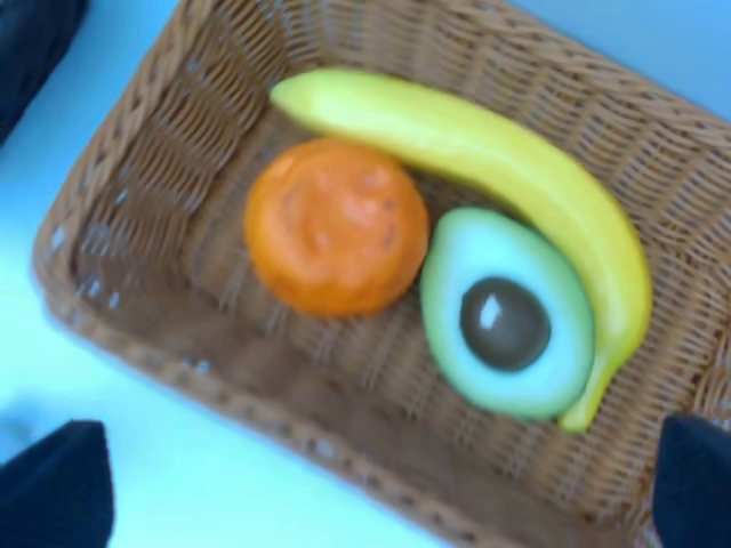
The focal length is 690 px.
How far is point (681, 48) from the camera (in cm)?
34.9
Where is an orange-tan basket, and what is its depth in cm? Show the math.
Pixel: (138, 182)
Edges: (310, 459), (551, 30)
Span in pixels = √((551 − 310)² + (459 − 30)²) = 492 px
Actual span ≈ 18.7 cm
Distance from the camera = focal length × actual span / span in pixels = 690 × 18.7 / 492 = 26.2 cm
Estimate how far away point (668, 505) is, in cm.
11.5
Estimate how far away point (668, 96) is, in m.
0.272
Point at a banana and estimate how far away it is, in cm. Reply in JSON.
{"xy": [480, 143], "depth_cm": 27.7}
